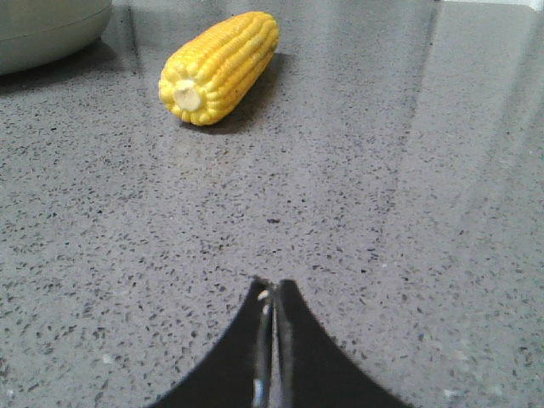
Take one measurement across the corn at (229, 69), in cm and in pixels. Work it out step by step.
Actual size ≈ 4.7 cm
Endpoints: (192, 40), (250, 86)
Size in pixels = sqrt((250 - 192)^2 + (86 - 40)^2) = 74 px
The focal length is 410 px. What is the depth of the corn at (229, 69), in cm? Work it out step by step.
Depth = focal length * actual size / size in pixels = 410 * 4.7 / 74 = 26.0 cm
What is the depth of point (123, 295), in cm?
16.5
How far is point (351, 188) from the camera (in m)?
0.23
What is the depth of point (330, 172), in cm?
23.8
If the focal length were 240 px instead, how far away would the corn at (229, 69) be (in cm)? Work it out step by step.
Depth = focal length * actual size / size in pixels = 240 * 4.7 / 74 = 15.2 cm
